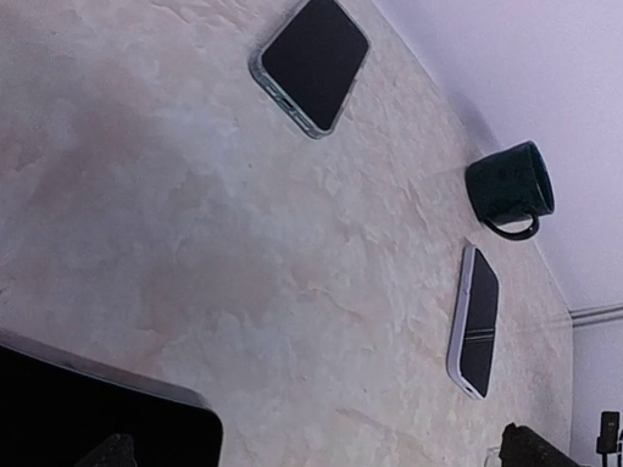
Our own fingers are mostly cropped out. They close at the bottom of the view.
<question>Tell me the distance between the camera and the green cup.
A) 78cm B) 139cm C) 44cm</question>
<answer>C) 44cm</answer>
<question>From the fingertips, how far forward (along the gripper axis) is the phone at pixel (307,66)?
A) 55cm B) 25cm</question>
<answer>B) 25cm</answer>
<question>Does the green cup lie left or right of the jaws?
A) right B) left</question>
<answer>A) right</answer>
